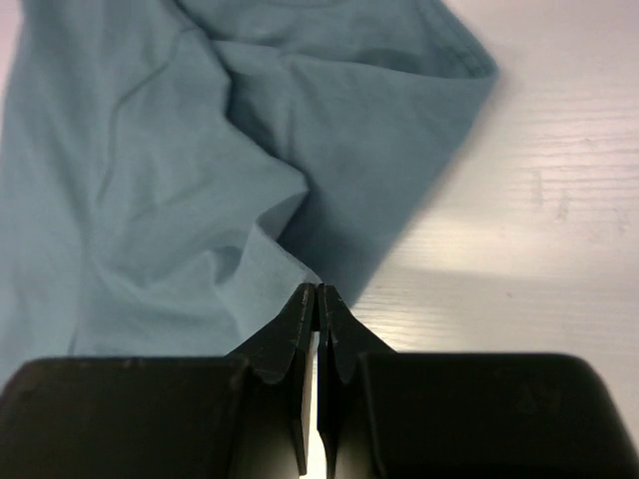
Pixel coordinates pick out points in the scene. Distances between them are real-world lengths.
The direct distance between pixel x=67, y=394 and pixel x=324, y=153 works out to 16.9 cm.
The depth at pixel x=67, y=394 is 3.2 cm.
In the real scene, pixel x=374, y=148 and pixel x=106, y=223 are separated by 17.8 cm, point to point.
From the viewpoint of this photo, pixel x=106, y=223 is 25.0 cm away.
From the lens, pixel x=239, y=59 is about 19.0 cm away.
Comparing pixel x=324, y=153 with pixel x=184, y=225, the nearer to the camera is pixel x=324, y=153.
